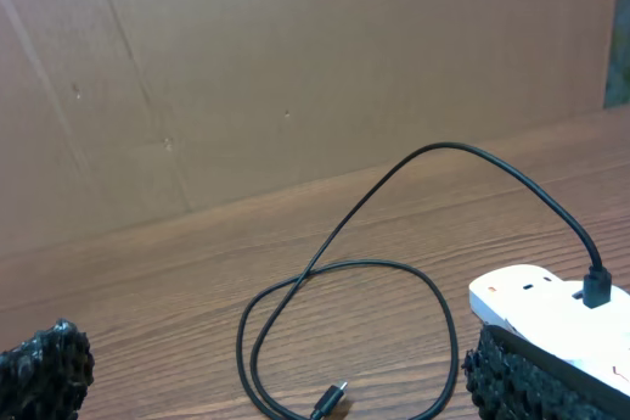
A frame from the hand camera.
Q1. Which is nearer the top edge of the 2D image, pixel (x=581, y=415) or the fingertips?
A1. The fingertips

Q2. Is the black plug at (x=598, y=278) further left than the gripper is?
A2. Nope

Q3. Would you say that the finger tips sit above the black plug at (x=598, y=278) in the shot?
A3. Nope

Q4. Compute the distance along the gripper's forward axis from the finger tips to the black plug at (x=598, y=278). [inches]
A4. Roughly 4.5 inches

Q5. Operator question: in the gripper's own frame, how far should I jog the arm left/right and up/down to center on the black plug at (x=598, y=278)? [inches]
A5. Right: 7.0 inches; down: 2.5 inches

